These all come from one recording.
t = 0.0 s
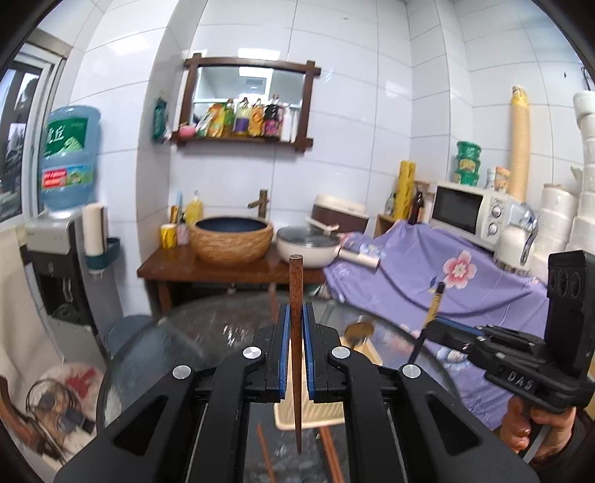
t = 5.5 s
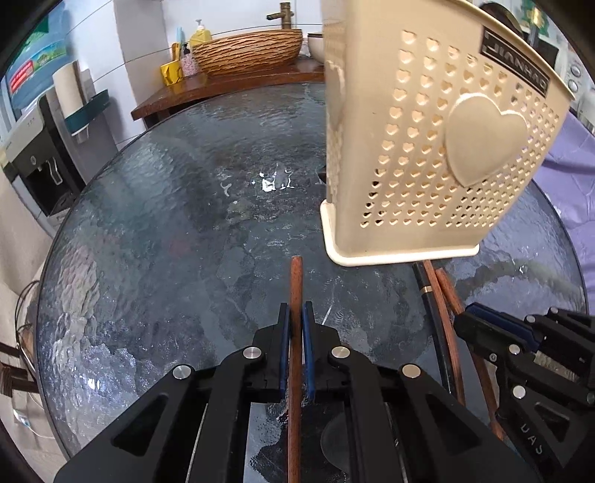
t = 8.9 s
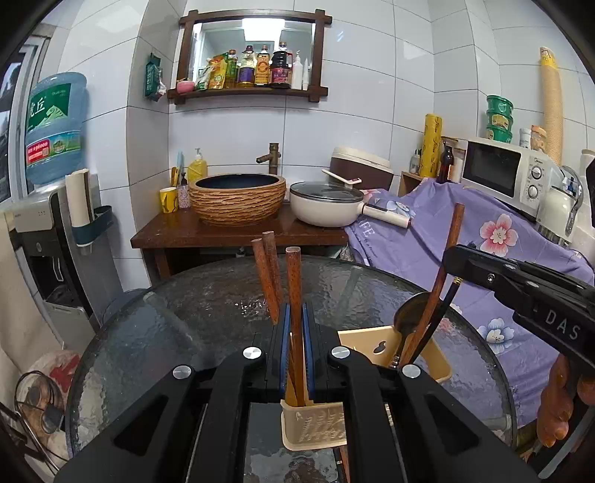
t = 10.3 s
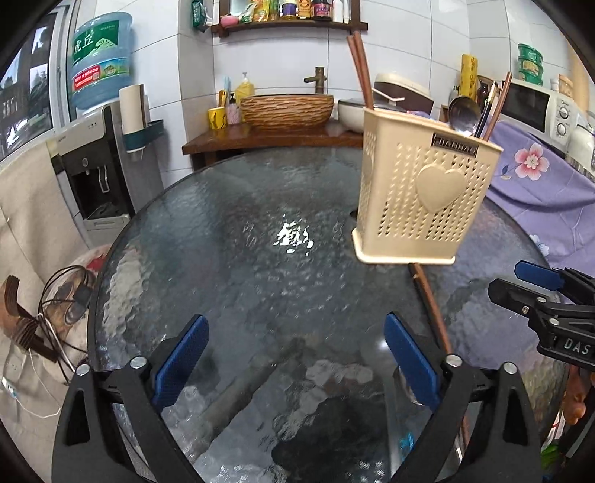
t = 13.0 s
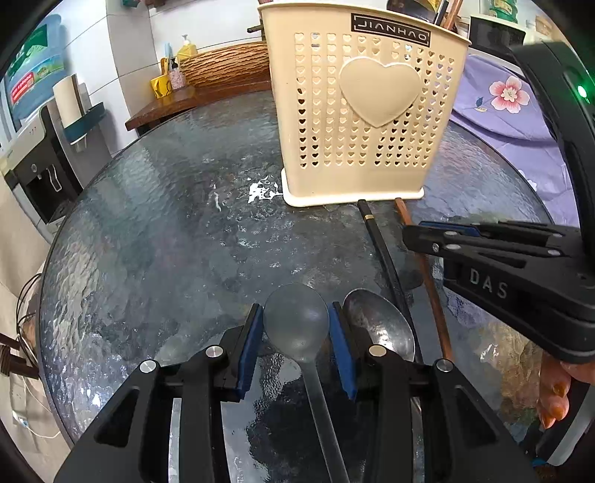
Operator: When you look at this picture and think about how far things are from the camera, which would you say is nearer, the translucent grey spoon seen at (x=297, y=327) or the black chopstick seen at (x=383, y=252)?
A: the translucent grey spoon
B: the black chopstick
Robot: A
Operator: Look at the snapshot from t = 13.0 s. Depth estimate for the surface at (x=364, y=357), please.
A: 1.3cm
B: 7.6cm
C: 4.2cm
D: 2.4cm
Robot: B
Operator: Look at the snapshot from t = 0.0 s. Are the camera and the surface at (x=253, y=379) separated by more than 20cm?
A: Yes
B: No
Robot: B
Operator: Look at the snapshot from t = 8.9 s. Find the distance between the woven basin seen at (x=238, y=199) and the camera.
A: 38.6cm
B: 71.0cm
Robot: B
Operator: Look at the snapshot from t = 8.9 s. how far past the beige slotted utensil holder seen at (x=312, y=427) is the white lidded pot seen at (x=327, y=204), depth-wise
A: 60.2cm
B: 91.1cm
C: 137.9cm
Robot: A
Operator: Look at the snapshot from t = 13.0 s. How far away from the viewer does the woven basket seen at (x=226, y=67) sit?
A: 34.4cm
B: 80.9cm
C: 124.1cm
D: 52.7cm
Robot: D
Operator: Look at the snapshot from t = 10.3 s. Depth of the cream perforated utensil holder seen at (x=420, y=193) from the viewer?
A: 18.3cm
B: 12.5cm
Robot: A
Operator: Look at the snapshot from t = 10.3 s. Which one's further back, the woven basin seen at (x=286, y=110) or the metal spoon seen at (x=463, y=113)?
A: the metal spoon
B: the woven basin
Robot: B
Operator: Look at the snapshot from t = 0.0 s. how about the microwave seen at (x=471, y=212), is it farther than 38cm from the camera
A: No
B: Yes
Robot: B
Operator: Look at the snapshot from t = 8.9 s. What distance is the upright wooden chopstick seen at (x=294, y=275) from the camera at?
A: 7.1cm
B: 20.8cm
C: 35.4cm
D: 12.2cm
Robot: D
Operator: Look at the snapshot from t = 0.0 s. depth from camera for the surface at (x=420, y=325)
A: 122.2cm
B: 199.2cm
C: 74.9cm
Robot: C
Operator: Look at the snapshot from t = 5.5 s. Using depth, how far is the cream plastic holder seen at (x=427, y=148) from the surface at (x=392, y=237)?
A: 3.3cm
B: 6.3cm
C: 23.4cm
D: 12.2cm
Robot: B
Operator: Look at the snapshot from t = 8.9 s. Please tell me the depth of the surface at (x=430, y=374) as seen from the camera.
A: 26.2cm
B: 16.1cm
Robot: B
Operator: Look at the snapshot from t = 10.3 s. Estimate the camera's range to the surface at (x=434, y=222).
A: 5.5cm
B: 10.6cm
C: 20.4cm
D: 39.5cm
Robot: C
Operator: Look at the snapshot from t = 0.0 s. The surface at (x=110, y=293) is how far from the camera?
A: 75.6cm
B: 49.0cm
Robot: A
